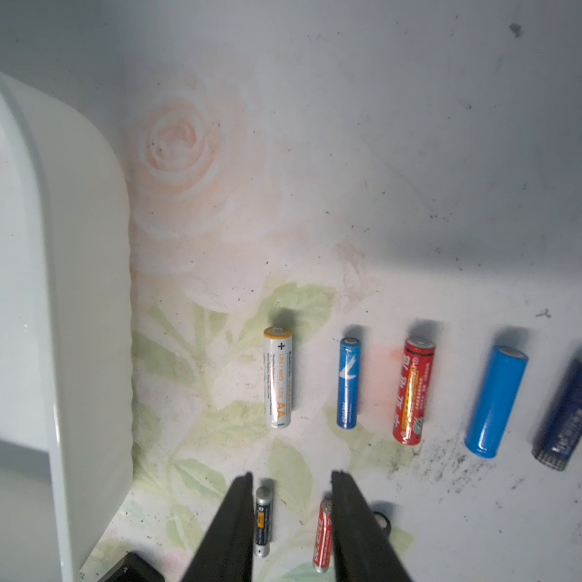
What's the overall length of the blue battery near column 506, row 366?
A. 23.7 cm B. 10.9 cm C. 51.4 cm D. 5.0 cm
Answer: D. 5.0 cm
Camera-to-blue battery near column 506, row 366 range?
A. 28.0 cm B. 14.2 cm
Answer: B. 14.2 cm
